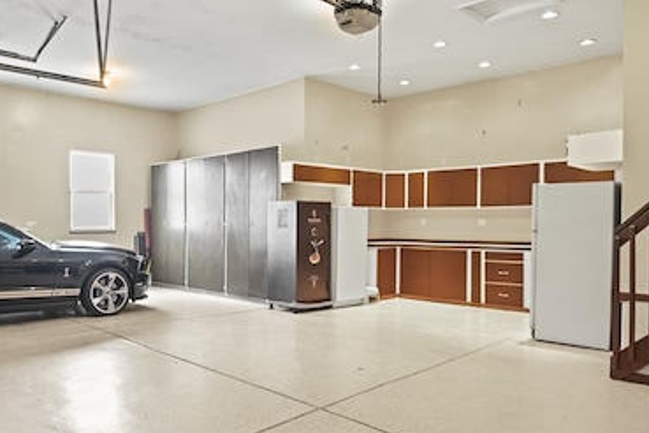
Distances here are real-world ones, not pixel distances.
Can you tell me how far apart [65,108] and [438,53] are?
6163 mm

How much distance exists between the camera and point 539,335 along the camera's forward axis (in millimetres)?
5886

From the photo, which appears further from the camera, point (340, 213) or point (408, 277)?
point (408, 277)

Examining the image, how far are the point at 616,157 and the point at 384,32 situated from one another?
2.88m

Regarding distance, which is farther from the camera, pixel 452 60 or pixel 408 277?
pixel 408 277

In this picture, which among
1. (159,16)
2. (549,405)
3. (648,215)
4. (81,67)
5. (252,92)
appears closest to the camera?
(549,405)

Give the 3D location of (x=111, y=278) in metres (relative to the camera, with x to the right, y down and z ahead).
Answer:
(-2.82, 0.83, 6.57)

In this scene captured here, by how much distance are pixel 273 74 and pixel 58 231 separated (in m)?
4.56

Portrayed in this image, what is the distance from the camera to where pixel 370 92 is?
972cm

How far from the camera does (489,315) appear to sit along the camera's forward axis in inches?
303

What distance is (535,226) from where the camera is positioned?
593 centimetres

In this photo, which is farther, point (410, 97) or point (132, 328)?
point (410, 97)

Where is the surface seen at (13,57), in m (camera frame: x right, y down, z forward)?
(-3.90, -2.01, 6.16)

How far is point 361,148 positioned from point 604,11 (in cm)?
409

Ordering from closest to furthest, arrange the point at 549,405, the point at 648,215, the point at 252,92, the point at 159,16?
the point at 549,405, the point at 648,215, the point at 159,16, the point at 252,92

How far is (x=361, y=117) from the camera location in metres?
9.70

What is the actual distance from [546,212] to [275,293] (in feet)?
11.9

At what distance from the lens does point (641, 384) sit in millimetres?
4468

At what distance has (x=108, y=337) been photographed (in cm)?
530

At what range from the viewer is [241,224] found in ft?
27.8

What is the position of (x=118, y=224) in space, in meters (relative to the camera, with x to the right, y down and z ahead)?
(-3.96, 0.15, 9.61)

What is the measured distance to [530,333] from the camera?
623cm

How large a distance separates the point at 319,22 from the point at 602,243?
3.72m
